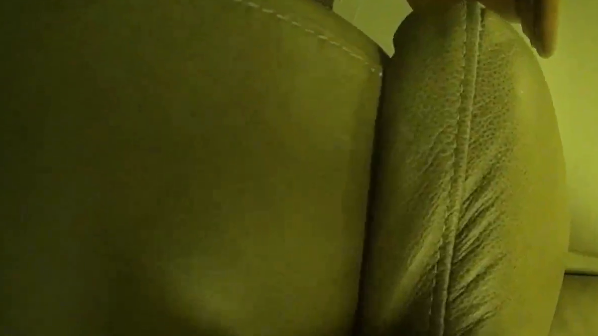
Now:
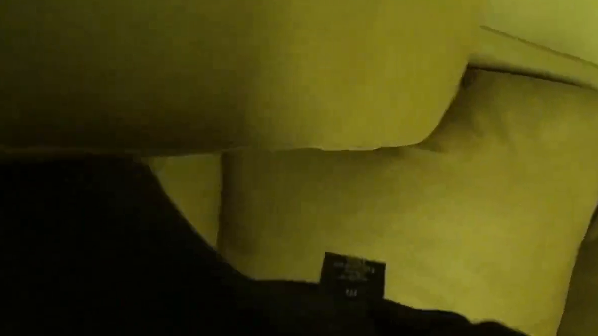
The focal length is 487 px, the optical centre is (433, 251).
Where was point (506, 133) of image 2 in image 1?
[567, 325]
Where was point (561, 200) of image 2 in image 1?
out of view
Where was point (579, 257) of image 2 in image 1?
out of view
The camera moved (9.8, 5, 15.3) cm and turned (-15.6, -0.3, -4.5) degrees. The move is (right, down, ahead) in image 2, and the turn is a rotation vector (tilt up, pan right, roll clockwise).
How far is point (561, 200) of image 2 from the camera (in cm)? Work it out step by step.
In image 1: out of view, so can't triangulate
Estimated depth ≈ 47.6 cm
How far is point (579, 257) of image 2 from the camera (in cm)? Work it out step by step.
In image 1: out of view, so can't triangulate
Estimated depth ≈ 54.0 cm
